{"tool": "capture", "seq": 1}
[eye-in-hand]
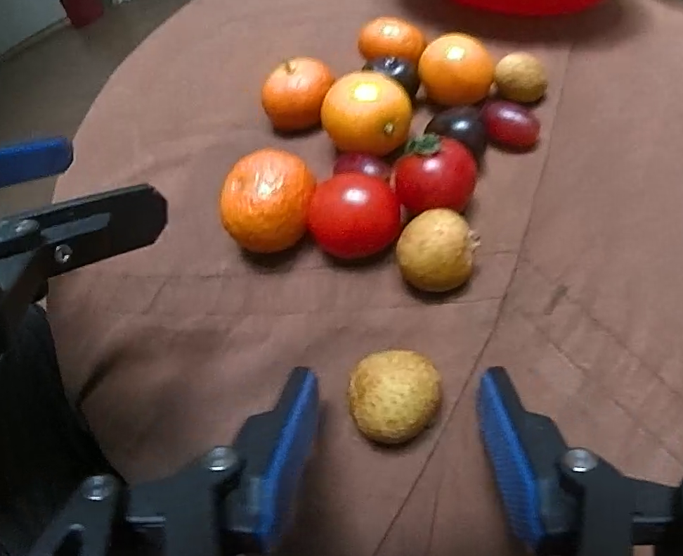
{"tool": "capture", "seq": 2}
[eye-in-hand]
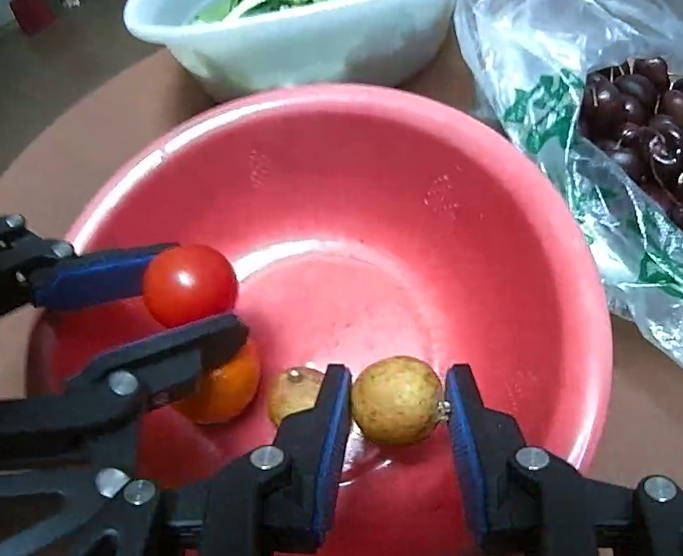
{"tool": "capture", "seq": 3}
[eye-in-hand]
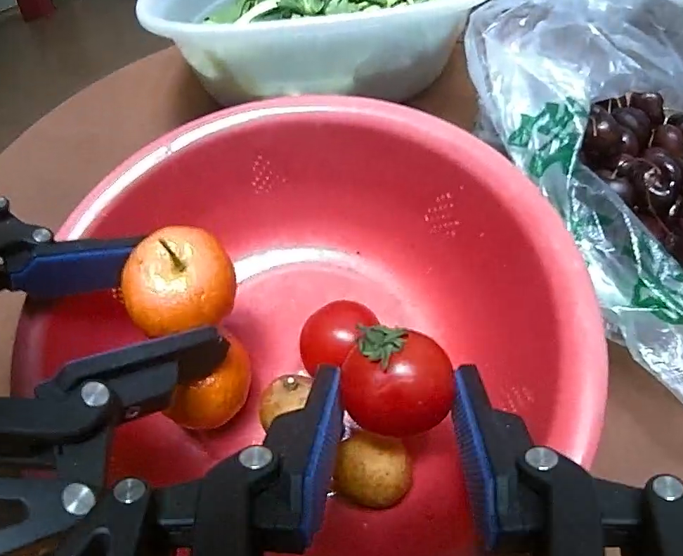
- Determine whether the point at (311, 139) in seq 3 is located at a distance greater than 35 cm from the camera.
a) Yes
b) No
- b
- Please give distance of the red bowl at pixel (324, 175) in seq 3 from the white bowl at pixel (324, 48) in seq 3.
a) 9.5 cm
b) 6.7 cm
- b
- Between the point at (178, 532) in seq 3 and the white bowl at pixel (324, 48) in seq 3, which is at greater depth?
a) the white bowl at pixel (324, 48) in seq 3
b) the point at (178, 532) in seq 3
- a
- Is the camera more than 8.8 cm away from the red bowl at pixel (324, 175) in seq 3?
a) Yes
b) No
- a
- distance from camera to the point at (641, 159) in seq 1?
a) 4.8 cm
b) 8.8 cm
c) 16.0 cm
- c
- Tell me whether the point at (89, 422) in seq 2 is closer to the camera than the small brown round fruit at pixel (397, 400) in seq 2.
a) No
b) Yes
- b
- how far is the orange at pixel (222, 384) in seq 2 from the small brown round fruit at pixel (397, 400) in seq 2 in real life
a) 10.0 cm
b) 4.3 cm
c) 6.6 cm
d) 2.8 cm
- c
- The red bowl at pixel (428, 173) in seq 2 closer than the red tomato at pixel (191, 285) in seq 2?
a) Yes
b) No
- b
